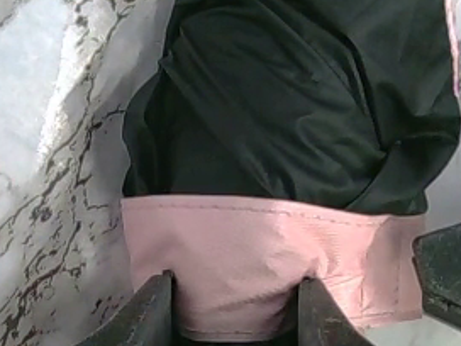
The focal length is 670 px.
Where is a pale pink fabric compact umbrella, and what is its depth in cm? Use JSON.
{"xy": [290, 129], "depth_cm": 13.7}
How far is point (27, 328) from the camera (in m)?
0.156
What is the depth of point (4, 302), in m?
0.152
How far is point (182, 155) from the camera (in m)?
0.143
